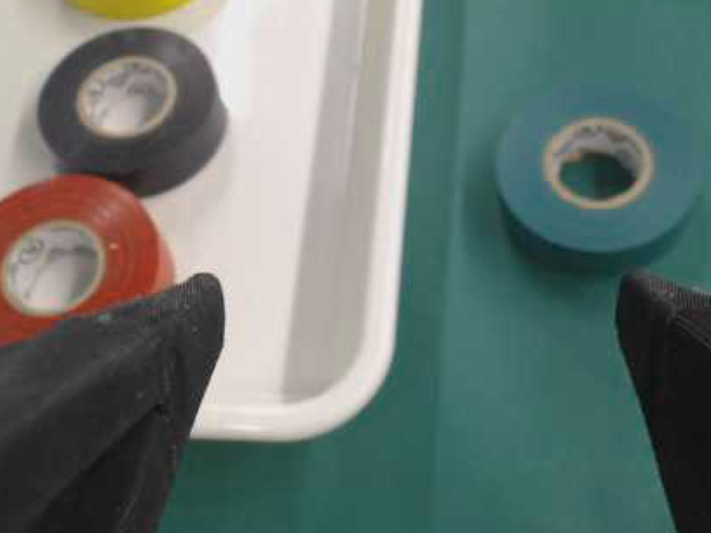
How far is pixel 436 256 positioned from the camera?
39.4 centimetres

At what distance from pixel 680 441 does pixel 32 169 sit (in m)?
0.341

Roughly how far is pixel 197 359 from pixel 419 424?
21.3cm

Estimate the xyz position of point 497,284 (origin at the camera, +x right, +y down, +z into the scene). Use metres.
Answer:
(0.050, 0.006, 0.385)

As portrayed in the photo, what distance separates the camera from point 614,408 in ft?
1.178

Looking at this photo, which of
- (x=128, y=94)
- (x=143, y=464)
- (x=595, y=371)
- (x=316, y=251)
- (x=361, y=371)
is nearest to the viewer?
(x=143, y=464)

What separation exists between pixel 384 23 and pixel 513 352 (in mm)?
132

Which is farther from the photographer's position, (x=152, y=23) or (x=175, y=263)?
(x=152, y=23)

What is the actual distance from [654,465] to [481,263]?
91 millimetres

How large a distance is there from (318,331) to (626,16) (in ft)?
0.589

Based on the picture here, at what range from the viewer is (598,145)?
1.324ft

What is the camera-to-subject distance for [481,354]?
373 millimetres

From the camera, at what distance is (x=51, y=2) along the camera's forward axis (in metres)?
0.473

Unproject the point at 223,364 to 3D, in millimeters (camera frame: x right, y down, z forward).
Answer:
(-45, 34, 381)

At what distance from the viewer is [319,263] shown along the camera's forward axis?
39.6cm

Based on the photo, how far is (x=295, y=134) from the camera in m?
0.425

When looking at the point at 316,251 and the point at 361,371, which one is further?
the point at 316,251

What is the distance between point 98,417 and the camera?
12.0 cm

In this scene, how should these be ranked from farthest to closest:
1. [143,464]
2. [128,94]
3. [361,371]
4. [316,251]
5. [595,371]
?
1. [128,94]
2. [316,251]
3. [595,371]
4. [361,371]
5. [143,464]

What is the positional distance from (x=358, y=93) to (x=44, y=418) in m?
0.336

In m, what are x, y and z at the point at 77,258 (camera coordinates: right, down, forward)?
(-0.101, -0.003, 0.407)

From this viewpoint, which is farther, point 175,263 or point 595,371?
point 175,263

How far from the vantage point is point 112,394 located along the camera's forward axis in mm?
124
